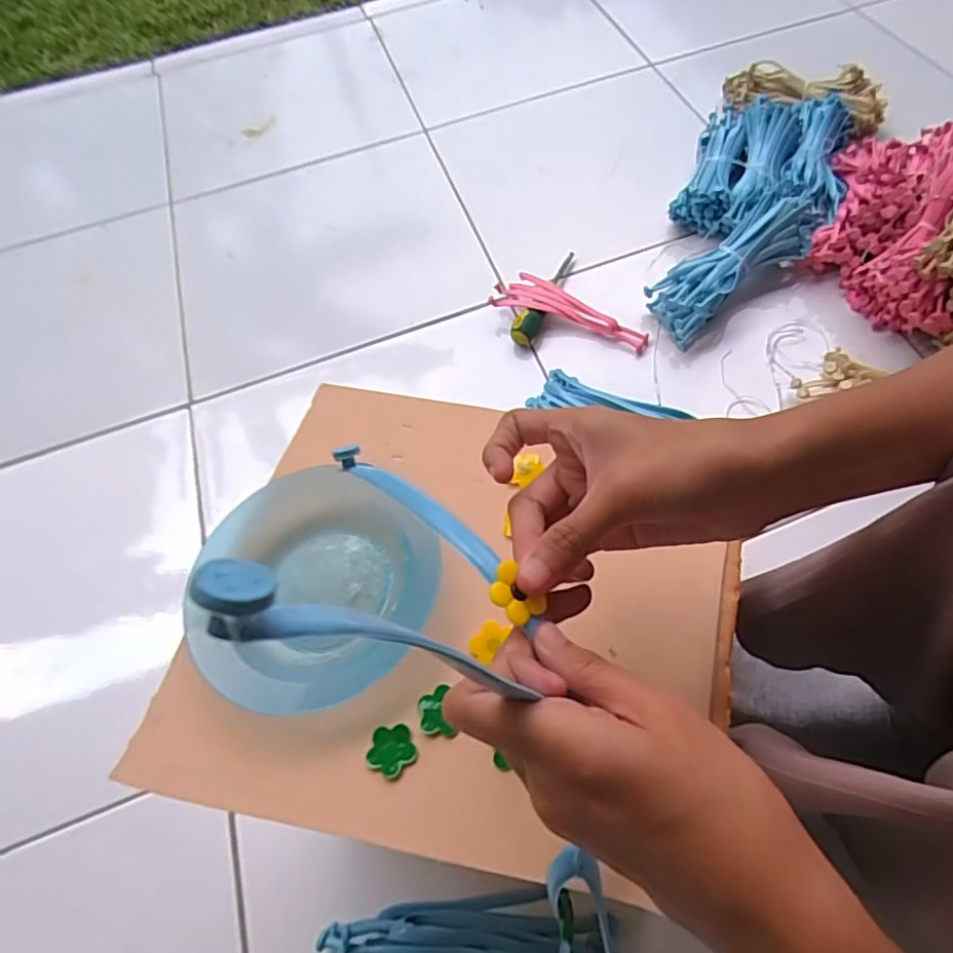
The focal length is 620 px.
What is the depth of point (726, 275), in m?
0.71
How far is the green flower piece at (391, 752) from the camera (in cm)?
29.9
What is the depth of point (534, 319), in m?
0.76
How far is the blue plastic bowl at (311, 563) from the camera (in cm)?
33.1
